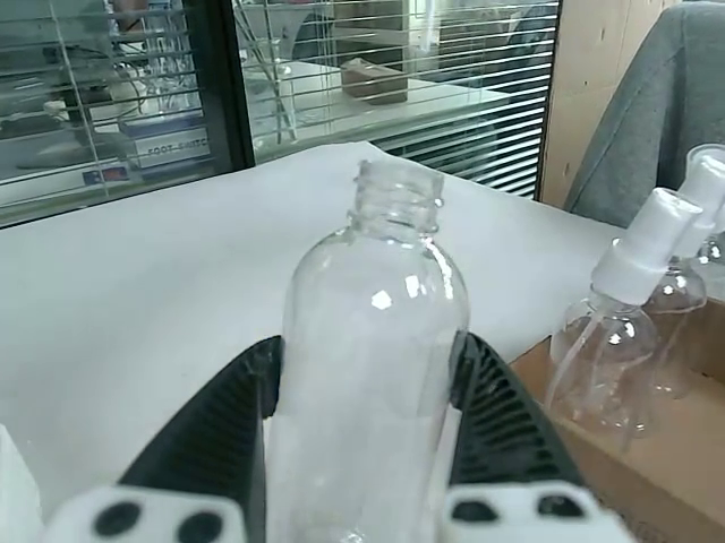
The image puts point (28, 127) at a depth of 65.9 centimetres.
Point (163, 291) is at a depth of 42.0 centimetres.
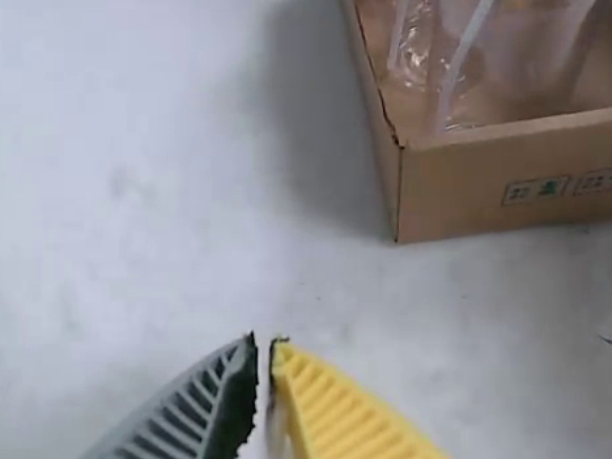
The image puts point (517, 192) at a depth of 17.7 centimetres.
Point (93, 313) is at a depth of 19.8 centimetres.
